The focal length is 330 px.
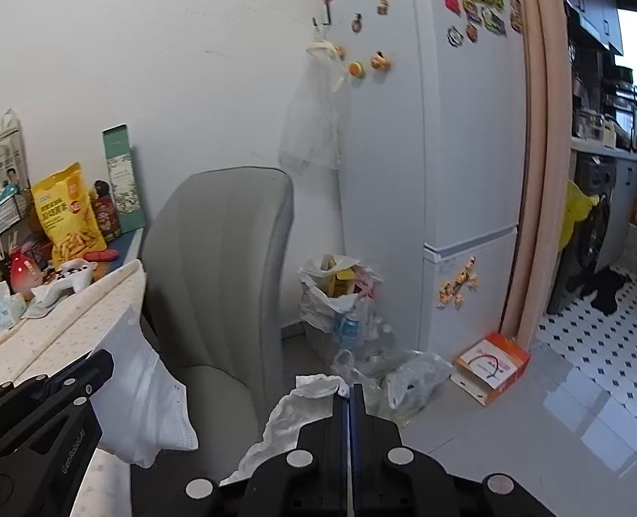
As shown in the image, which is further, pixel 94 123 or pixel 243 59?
pixel 243 59

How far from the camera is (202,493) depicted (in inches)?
2.24

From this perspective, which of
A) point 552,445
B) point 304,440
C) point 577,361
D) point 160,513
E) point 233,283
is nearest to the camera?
point 160,513

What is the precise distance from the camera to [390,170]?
93.6 centimetres

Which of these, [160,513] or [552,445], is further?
[552,445]

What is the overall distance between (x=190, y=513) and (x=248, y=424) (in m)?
0.617

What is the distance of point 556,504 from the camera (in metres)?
0.566

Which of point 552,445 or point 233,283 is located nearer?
point 233,283

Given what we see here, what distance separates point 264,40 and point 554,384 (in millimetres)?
1729

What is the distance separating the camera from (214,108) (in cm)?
99.4

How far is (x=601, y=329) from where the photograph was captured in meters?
1.210

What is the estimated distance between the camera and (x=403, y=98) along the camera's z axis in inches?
30.85

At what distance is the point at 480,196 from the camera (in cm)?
86.6

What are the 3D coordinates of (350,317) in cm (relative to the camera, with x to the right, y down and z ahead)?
(10.6, 19.6, 105.8)

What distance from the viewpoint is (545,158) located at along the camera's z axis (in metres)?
0.844

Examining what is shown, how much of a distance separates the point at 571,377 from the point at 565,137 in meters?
0.981

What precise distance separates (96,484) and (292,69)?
1.234 metres

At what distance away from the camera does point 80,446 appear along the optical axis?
0.278 feet

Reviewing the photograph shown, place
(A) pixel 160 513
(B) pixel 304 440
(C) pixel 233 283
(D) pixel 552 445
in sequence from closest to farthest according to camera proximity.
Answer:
(A) pixel 160 513 → (B) pixel 304 440 → (C) pixel 233 283 → (D) pixel 552 445

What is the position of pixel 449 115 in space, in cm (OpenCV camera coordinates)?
(31.6, -37.2, 71.3)

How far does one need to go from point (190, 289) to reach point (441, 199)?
66.2cm

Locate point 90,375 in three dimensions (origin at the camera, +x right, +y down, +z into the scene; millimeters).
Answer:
(-127, 57, 137)

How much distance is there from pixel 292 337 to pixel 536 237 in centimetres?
113.4
